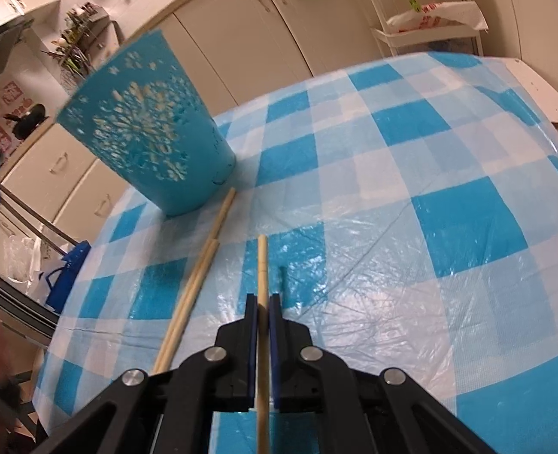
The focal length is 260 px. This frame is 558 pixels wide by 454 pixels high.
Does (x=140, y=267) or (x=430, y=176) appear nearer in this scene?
(x=430, y=176)

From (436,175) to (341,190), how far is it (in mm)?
66

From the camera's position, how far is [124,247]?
0.885 ft

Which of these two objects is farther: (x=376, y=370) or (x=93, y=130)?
(x=93, y=130)

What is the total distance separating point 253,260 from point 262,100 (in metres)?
0.27

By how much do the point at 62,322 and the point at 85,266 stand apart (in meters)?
0.09

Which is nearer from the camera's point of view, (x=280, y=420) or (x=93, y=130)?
(x=280, y=420)

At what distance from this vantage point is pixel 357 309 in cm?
12.0

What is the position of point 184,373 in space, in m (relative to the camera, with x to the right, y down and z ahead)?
(-0.026, 0.042, 0.063)

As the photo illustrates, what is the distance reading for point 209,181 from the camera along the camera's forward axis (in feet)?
0.79

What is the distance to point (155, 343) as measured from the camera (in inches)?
6.31

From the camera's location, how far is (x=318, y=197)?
0.18 m

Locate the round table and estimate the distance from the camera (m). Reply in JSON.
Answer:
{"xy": [455, 217], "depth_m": 0.121}

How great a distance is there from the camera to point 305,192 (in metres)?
0.19

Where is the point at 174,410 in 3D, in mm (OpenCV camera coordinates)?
(-25, 44, 49)

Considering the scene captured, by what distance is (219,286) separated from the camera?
0.554 feet

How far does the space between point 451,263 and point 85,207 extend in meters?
1.41

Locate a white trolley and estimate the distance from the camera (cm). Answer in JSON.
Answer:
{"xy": [419, 38], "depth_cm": 57.1}

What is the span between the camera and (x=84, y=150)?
106.9 centimetres
